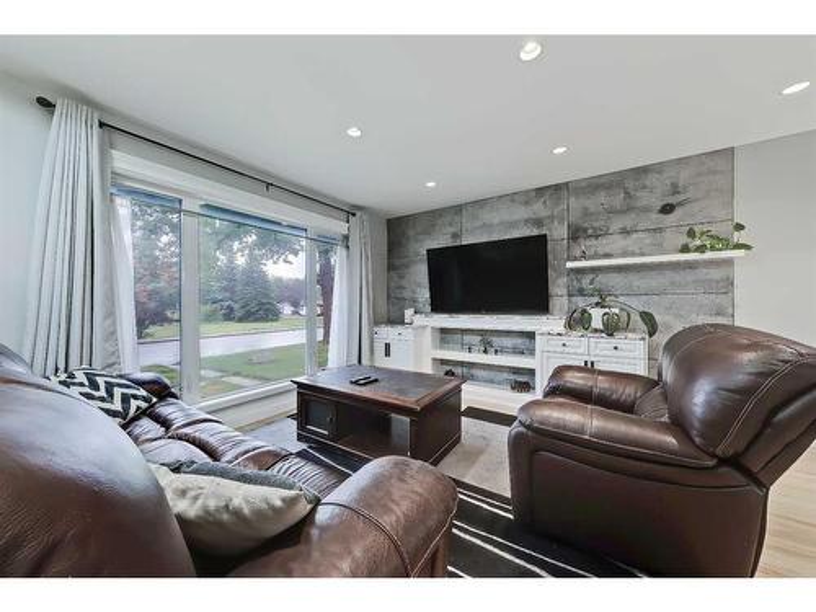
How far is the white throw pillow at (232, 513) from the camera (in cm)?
59.7
